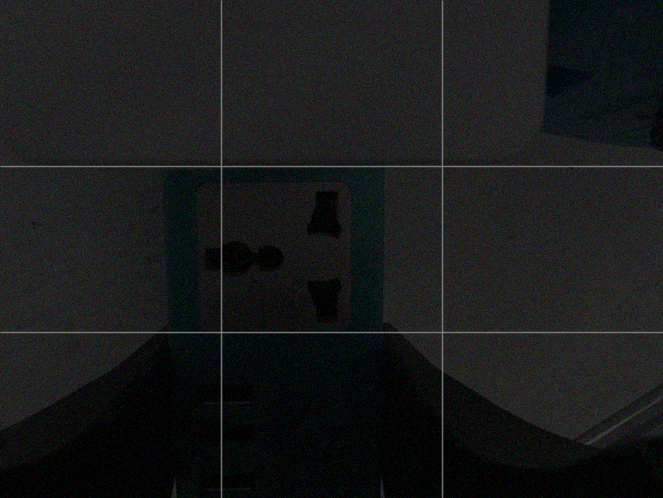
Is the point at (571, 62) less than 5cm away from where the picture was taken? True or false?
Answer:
False.
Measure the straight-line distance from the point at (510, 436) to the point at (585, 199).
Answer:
14.8cm.
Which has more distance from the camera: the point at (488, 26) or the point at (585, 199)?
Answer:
The point at (585, 199).
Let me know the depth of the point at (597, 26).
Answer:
7.0cm.
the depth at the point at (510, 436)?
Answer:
7.6cm.
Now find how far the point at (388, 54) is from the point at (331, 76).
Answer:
0.8cm.
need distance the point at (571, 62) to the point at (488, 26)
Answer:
2.2cm.
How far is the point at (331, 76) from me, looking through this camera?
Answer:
6.8cm.
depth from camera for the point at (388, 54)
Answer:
6.8cm.
